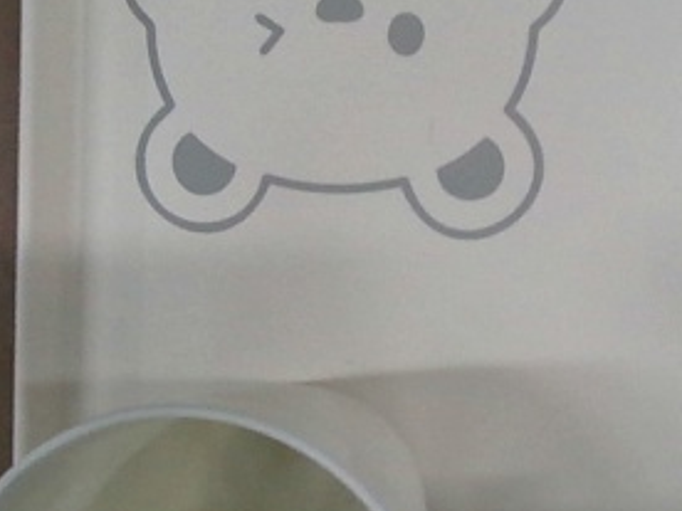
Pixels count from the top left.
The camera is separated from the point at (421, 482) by 0.219 m.
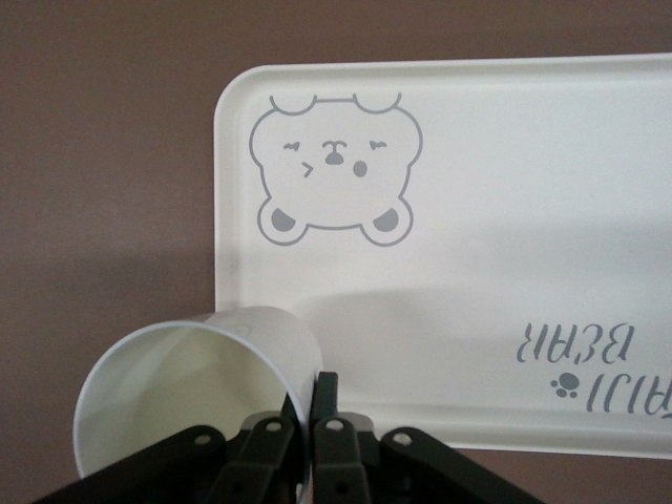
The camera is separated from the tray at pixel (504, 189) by 0.236 m.
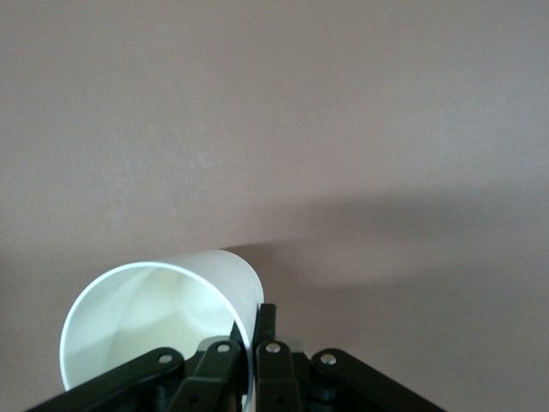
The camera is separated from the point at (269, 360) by 0.110 m.
